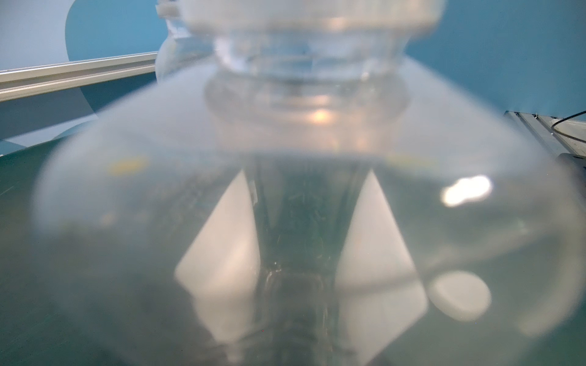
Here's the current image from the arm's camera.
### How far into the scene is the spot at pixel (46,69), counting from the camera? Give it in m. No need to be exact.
The spot at pixel (46,69) sits about 0.30 m away.

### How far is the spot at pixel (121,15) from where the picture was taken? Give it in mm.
It's about 382 mm away.

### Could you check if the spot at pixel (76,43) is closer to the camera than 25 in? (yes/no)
Yes

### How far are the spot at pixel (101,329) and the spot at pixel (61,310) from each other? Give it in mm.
That's roughly 43 mm.

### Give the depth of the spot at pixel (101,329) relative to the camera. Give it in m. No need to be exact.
The camera is 0.12 m from the spot at pixel (101,329).

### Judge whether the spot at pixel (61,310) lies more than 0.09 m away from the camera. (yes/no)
Yes

